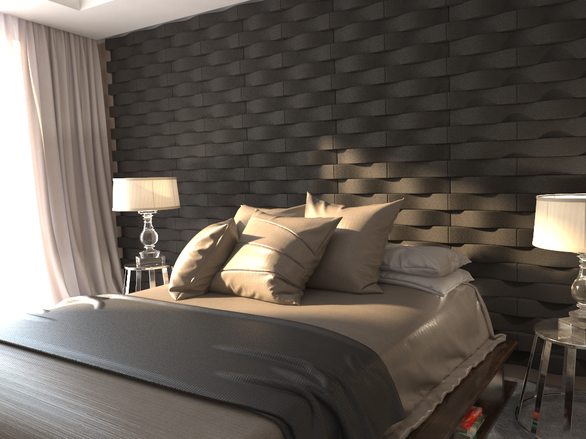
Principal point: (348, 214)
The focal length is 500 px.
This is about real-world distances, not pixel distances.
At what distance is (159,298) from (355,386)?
137 cm

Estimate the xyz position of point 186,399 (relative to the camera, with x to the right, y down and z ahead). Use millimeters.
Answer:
(-472, 540, 1468)

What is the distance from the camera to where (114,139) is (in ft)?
15.0

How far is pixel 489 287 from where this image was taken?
2922 mm

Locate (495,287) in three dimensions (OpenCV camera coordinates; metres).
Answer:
(0.85, 0.42, 2.91)

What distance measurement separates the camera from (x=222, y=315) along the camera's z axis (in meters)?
2.14

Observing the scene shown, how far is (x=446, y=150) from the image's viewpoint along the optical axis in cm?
303

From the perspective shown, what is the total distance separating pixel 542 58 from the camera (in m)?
2.70

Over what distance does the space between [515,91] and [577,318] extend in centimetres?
125

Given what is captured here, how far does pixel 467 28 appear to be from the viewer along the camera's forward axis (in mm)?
2887

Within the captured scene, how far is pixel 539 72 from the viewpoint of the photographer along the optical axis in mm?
2701

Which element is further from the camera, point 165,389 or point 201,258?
point 201,258

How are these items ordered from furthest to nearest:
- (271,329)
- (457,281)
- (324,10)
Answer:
(324,10) > (457,281) > (271,329)

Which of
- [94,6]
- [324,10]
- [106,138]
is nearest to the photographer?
[324,10]

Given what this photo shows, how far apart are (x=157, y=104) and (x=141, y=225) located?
107 cm

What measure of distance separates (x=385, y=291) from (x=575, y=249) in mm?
929

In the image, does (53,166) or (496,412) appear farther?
(53,166)

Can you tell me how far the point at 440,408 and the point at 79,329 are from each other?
1502mm

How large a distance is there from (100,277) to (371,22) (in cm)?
315

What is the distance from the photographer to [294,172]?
3578 mm

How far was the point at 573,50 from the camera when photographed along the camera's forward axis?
2.62m

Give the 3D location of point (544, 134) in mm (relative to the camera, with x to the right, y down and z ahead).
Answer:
(1063, -436, 2727)

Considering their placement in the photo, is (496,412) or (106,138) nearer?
(496,412)
